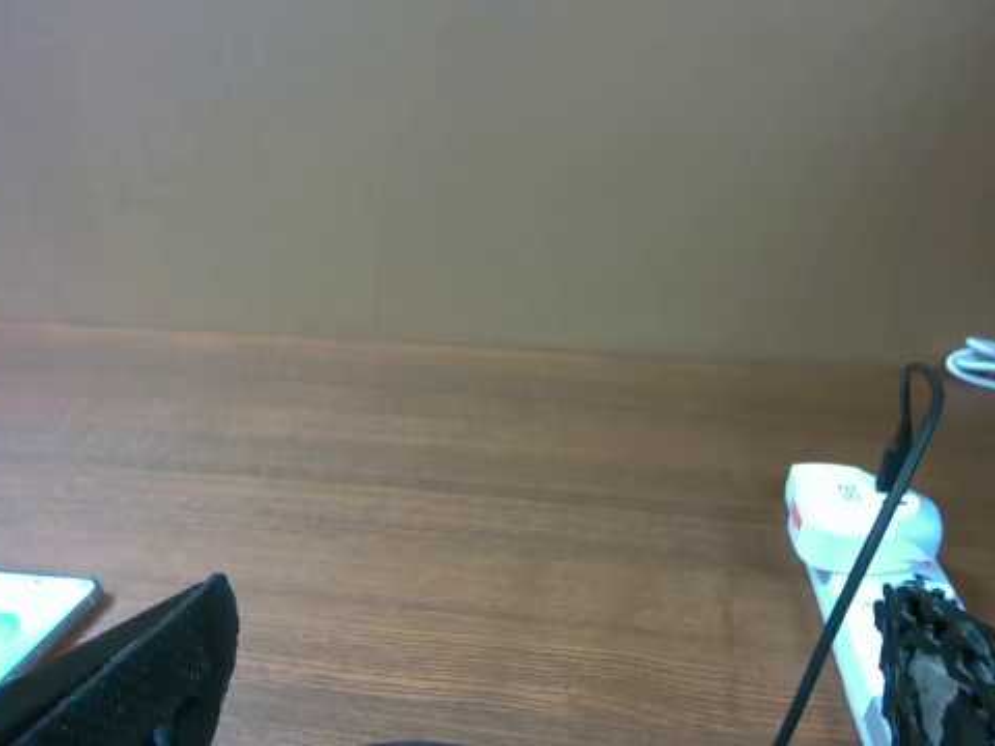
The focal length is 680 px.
[request] how far ahead along the gripper direction is the phone @ (13, 612)
[reply] Roughly 17cm.
[request] Determine the left-right offset of the phone @ (13, 612) from the fingertips.
[reply] Something like 27cm left.
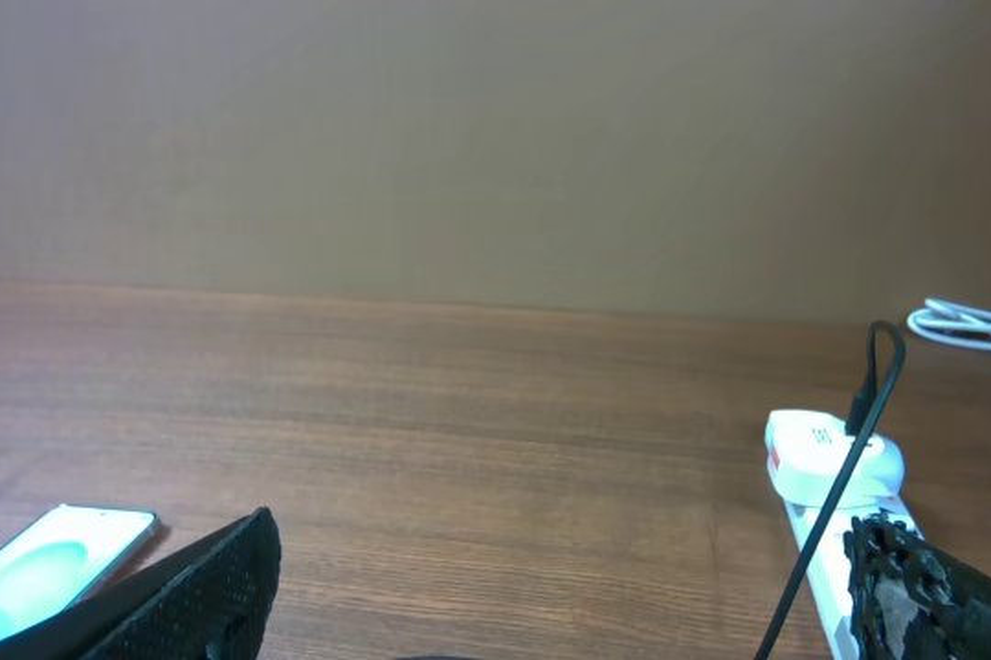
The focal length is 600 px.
[request] how far ahead along the gripper direction is the phone @ (81, 541)
[reply] Roughly 17cm.
[request] Determine the left-right offset of the phone @ (81, 541) from the fingertips.
[reply] Something like 27cm left.
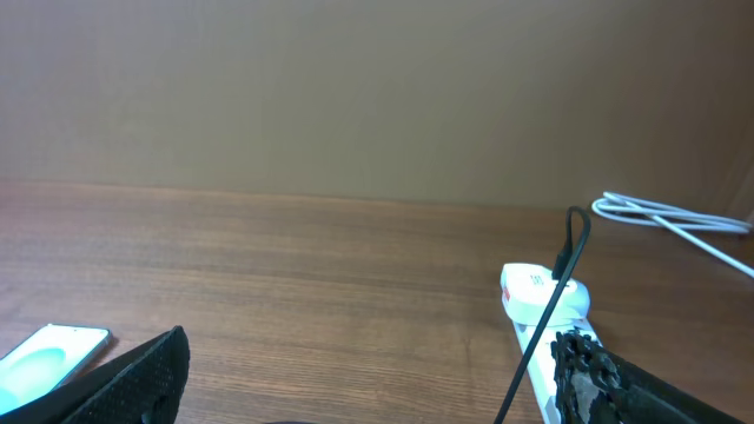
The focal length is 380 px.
[request] how far ahead along the gripper direction is the phone @ (61, 348)
[reply] Roughly 17cm.
[request] Determine the left-right offset of the phone @ (61, 348) from the fingertips.
[reply] Something like 27cm left.
